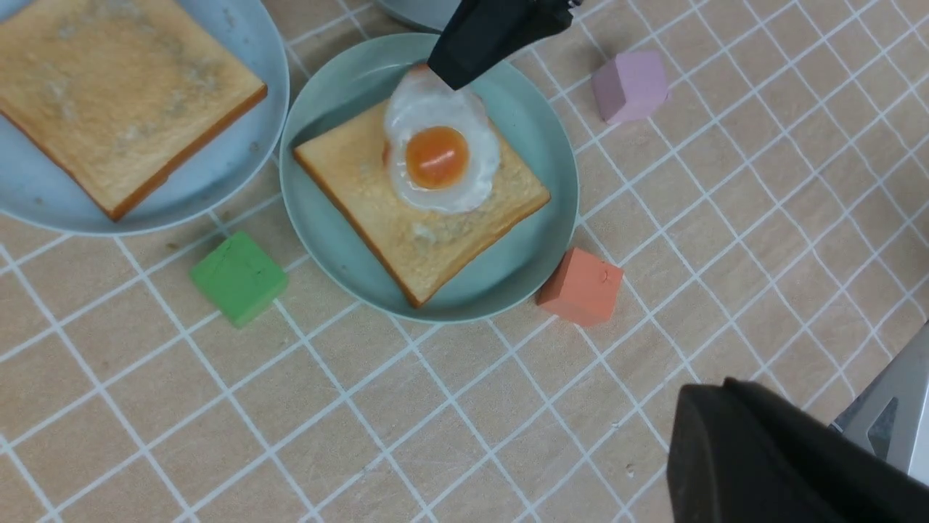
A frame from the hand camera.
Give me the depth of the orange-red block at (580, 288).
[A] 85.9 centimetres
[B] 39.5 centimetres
[B]
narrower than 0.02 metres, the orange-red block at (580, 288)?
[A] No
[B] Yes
[A]
